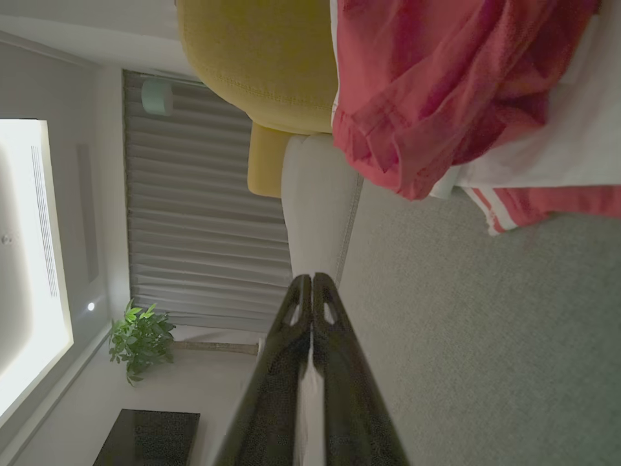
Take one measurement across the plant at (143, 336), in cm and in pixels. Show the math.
Actual span ≈ 70.3 cm
Endpoints: (116, 360), (167, 318)
Span in the image = sqrt((167 - 116)^2 + (360 - 318)^2) = 66 px
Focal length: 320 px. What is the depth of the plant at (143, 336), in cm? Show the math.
Depth = focal length * actual span / span in the image = 320 * 70.3 / 66 = 340.8 cm
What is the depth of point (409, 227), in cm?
25.7
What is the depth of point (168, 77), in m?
3.216
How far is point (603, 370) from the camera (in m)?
0.113
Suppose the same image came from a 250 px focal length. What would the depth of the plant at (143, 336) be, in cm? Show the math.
Depth = focal length * actual span / span in the image = 250 * 70.3 / 66 = 266.3 cm
